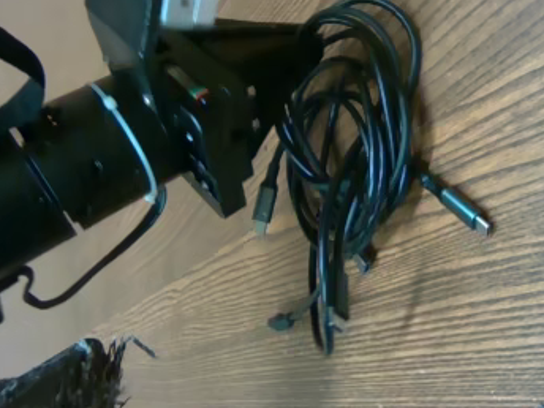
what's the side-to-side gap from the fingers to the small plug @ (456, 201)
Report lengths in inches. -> 2 inches right
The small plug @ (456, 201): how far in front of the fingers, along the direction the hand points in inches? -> 6 inches
